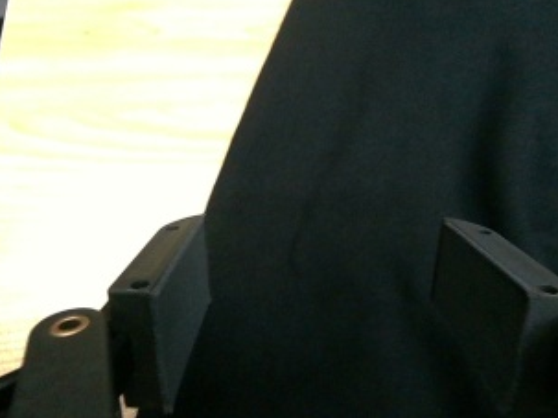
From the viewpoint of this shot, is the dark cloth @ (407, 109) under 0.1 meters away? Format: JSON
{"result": false}
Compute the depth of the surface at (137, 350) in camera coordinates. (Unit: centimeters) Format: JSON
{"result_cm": 6.9}
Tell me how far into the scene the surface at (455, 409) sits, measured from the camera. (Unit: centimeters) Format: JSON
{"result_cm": 10.8}
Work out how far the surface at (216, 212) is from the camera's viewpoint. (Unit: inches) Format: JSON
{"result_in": 5.2}
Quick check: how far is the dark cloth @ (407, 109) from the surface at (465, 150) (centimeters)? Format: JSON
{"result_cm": 2.8}
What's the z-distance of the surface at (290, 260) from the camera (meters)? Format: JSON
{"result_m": 0.126}
